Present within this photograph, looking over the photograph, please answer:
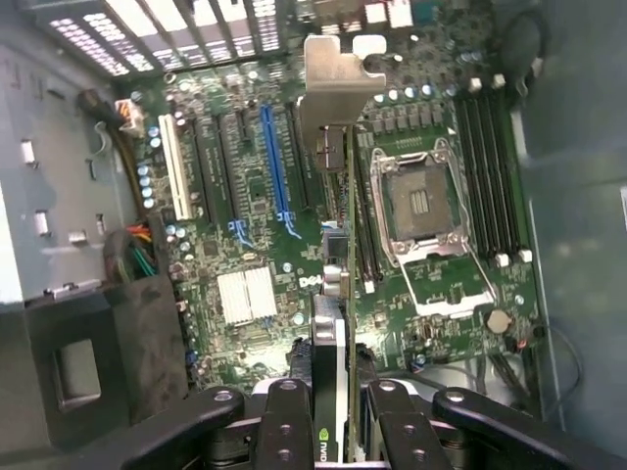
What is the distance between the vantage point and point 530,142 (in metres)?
0.316

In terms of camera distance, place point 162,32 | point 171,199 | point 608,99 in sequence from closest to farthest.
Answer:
point 608,99 < point 162,32 < point 171,199

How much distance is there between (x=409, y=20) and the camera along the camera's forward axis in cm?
29.8

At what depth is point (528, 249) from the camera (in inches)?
12.63

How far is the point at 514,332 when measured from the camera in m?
0.337

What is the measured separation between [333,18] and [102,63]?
7.15 inches

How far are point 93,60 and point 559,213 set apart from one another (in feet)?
1.201

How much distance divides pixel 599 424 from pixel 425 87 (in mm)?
294

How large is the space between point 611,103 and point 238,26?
0.243 m

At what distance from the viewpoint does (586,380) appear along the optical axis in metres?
0.293

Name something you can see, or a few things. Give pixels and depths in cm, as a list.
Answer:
- motherboard (220, 211): 32.6 cm
- gpu (331, 328): 13.7 cm

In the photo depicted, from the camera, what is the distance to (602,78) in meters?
0.228

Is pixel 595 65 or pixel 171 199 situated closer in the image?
pixel 595 65

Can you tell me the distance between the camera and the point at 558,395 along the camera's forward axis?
0.330m

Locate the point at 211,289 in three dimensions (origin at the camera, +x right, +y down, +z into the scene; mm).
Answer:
(-86, 42, 328)

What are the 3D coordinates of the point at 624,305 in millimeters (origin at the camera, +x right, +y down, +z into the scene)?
(197, 42, 241)

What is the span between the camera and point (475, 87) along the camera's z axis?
1.018 ft

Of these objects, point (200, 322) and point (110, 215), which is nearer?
point (110, 215)
